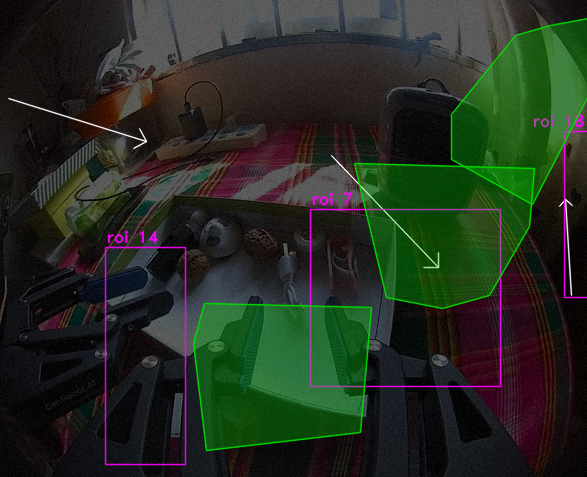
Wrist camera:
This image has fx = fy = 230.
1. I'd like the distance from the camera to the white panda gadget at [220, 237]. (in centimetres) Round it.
20 cm
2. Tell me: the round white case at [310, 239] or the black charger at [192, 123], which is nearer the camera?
the round white case
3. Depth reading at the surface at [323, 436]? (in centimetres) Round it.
10 cm
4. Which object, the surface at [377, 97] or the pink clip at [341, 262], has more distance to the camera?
the surface at [377, 97]
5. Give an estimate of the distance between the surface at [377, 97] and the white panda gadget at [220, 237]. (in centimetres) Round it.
46 cm
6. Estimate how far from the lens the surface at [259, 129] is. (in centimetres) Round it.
39 cm
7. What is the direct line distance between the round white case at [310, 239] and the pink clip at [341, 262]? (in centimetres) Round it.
3 cm
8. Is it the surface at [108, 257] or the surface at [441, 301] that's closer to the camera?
the surface at [441, 301]
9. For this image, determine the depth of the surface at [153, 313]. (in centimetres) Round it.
12 cm
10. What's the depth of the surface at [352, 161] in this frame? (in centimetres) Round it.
32 cm
